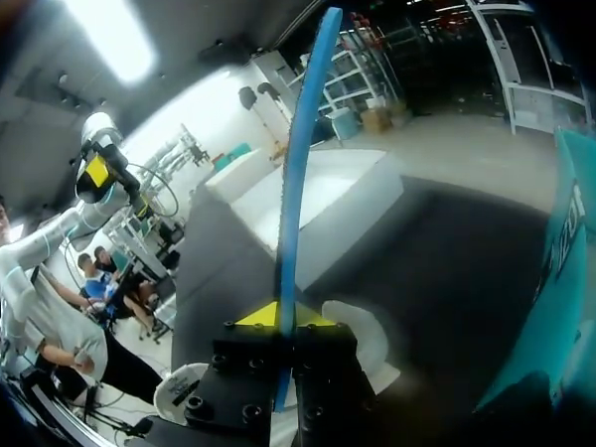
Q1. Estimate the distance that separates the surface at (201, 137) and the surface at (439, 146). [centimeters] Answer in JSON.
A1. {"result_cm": 415.5}

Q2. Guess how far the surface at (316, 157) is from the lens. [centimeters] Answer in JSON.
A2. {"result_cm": 59.7}

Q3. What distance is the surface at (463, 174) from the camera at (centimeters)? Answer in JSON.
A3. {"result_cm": 132.2}

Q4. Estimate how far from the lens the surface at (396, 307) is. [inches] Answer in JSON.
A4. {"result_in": 9.2}

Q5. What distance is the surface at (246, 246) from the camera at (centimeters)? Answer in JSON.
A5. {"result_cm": 58.3}

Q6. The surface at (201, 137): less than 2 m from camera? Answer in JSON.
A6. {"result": false}

